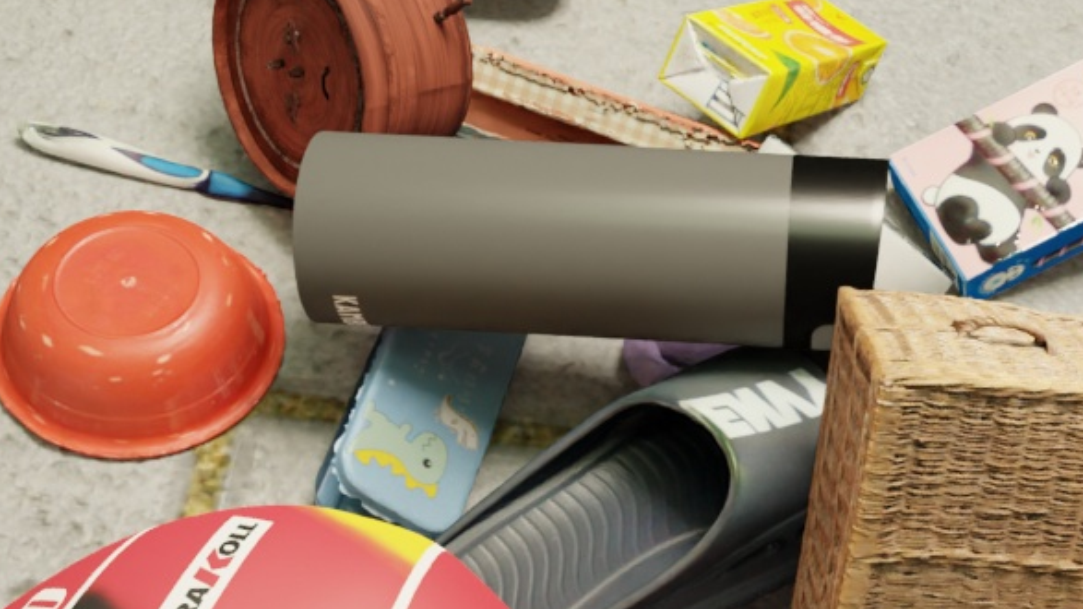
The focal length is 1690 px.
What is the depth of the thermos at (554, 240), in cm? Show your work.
Opposite edges: (294, 225), (877, 255)
Physical size parallel to the image plane ≈ 24.8 cm
Size in pixels = √((877 − 294)² + (255 − 225)²) = 584 px
Distance = focal length × physical size ÷ size in pixels = 1690 × 24.8 ÷ 584 = 71.8 cm
